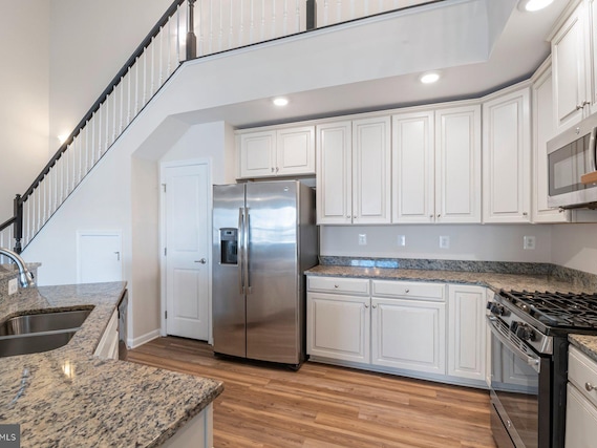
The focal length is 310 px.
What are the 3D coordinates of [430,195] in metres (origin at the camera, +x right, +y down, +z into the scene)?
(1.23, -0.26, 2.98)

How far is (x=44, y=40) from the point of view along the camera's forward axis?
5113mm

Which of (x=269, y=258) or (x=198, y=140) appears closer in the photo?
(x=269, y=258)

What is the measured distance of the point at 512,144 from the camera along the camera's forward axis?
2660 mm

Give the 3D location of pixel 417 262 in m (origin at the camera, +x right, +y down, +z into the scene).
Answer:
(1.22, 0.40, 3.29)

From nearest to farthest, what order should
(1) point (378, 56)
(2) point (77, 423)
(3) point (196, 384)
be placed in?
(2) point (77, 423)
(3) point (196, 384)
(1) point (378, 56)

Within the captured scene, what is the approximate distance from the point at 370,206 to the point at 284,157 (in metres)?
1.06

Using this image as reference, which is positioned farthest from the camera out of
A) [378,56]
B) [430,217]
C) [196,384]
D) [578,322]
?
[430,217]

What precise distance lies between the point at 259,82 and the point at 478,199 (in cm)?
225

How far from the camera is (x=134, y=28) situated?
465 centimetres

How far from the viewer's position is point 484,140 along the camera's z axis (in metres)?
2.81

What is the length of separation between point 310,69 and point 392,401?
2.82m

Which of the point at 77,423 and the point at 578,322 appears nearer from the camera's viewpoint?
the point at 77,423

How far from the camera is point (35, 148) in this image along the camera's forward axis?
4947 millimetres

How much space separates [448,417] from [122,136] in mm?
4171

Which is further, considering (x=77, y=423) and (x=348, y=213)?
(x=348, y=213)

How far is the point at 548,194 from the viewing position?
2038 mm

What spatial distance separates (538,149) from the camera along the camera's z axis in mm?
2442

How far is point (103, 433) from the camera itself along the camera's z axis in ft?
2.09

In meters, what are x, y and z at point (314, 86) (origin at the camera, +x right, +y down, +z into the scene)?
(0.13, -1.19, 2.71)

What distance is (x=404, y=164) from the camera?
3.06 m

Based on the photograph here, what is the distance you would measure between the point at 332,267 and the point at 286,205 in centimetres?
94

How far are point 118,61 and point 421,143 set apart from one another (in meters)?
4.74
